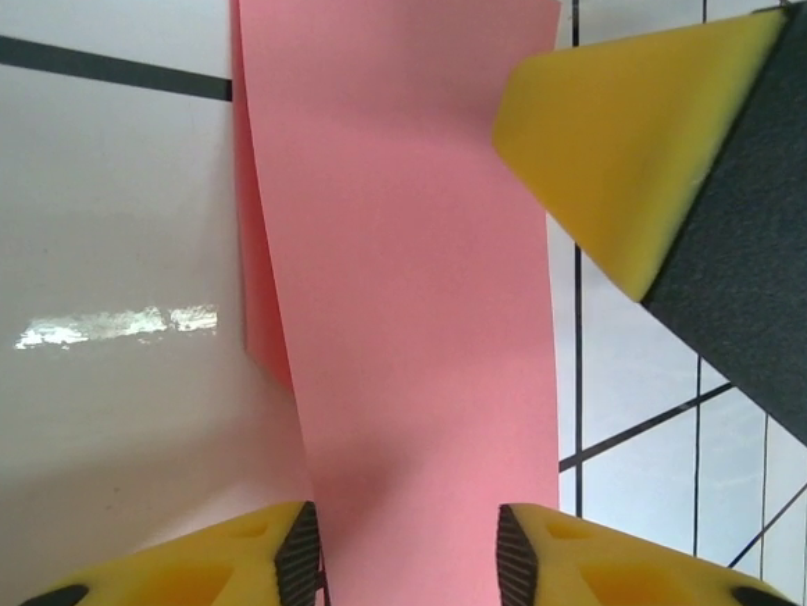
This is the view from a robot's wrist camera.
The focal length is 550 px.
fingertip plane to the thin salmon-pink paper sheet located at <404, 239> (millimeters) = 55
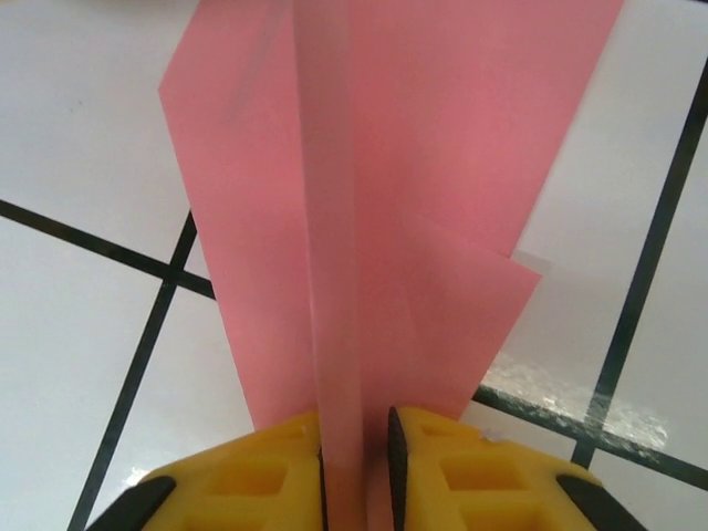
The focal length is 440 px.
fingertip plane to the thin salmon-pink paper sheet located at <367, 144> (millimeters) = 31
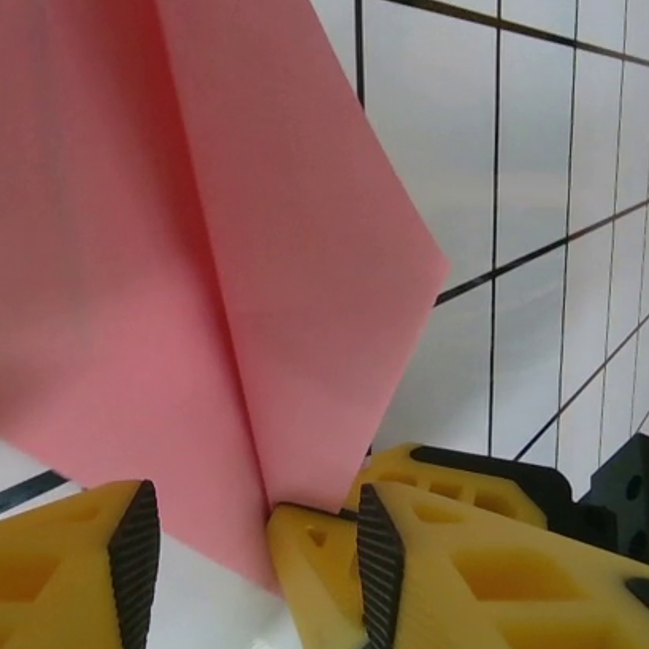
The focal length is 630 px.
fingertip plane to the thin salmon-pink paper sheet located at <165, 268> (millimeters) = 50
